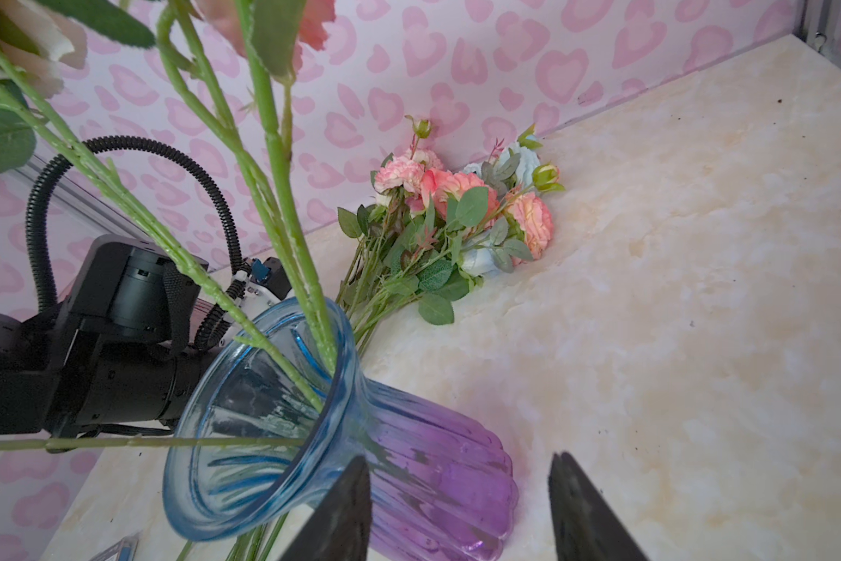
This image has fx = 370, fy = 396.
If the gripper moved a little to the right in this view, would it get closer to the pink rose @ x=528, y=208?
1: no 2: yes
2
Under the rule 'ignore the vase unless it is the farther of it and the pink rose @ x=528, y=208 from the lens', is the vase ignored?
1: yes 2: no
1
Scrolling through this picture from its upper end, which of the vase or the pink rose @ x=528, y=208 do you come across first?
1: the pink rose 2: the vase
1
